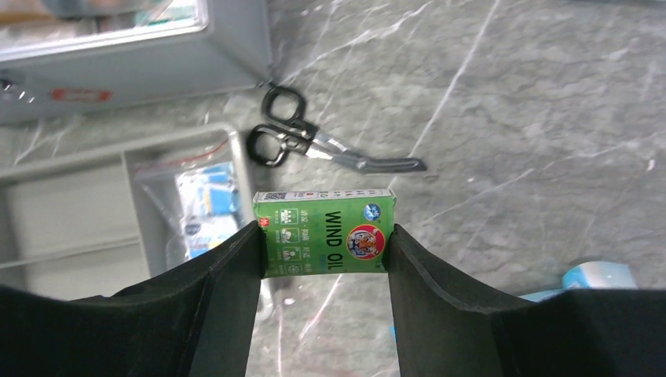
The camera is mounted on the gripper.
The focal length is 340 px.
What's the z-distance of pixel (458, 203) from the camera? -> 26.0 cm.
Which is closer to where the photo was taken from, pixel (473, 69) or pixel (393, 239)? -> Pixel (393, 239).
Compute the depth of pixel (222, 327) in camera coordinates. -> 9.1 cm.
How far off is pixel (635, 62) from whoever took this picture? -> 24.3 cm.
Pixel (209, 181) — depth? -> 26.5 cm.
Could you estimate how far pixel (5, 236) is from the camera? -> 28.5 cm.
